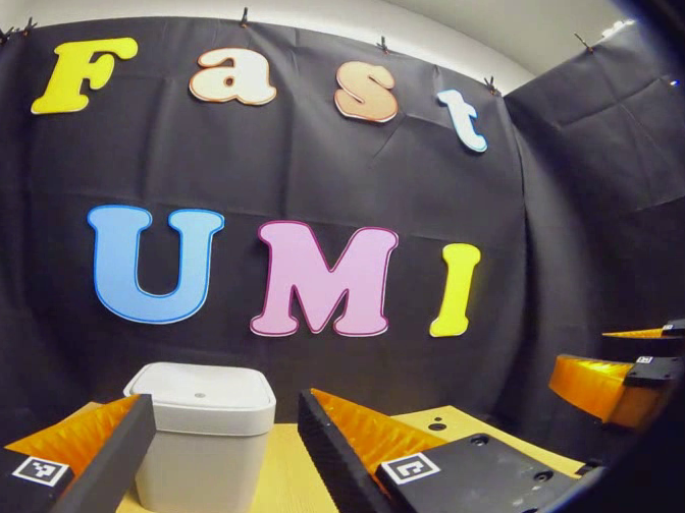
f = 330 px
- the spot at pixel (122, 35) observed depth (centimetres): 59
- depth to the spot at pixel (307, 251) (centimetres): 79
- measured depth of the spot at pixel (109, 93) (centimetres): 58
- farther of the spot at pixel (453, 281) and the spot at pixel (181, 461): spot at pixel (453, 281)
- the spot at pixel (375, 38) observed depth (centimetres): 90
